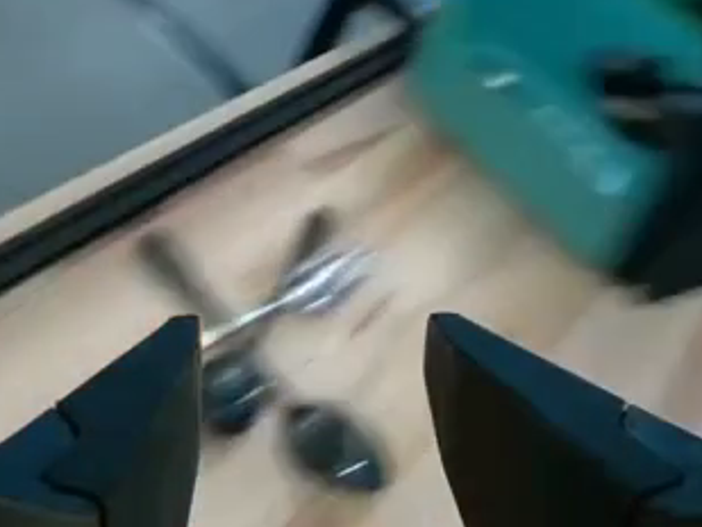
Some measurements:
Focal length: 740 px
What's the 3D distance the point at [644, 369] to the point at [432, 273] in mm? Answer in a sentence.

It comes to 167mm.

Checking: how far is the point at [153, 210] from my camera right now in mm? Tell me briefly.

About 469mm from the camera.

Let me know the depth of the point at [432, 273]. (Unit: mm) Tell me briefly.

Close to 535mm.

